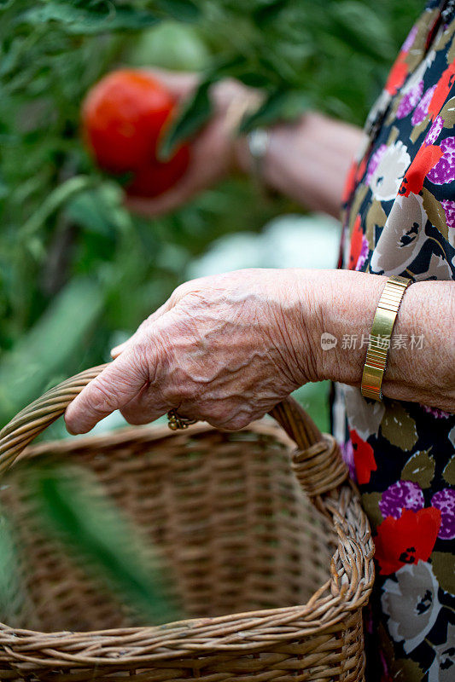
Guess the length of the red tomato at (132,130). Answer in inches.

3.7

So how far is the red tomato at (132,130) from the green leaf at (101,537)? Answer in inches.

15.9

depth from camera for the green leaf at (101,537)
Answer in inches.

14.5

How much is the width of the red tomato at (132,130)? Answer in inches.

2.6

